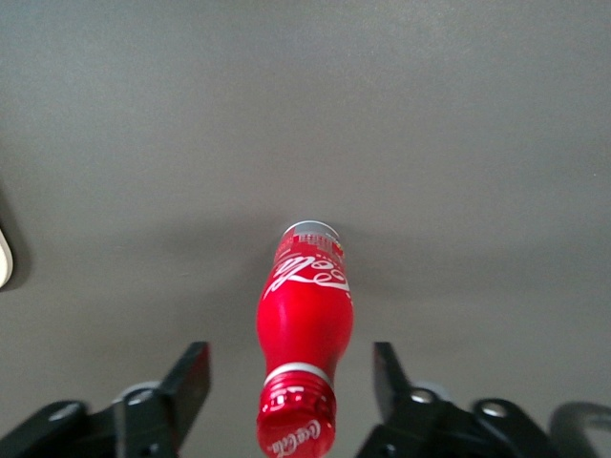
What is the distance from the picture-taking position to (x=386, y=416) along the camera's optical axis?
11.3cm

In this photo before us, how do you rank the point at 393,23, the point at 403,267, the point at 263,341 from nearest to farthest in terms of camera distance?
the point at 263,341 → the point at 393,23 → the point at 403,267

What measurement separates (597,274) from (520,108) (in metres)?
0.154

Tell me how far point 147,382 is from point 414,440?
0.318 metres

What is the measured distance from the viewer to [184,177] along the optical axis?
11.25 inches

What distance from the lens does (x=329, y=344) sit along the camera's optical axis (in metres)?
0.147

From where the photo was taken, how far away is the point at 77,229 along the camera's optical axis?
0.297m

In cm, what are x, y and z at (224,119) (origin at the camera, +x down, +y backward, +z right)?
(-8.2, -27.5, -6.4)

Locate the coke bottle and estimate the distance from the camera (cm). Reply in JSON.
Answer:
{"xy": [303, 315], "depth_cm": 15.3}

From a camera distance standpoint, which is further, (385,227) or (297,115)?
(385,227)

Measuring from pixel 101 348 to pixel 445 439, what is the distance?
0.324 metres

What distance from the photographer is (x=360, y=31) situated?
0.847 ft

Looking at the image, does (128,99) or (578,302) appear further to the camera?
(578,302)

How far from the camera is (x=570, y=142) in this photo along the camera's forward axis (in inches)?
10.85

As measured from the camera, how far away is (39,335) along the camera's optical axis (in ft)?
1.054

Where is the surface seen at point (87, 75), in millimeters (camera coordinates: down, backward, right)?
(-113, -268, -164)

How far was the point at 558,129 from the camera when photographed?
27.3 cm

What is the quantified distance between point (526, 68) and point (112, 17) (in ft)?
0.978
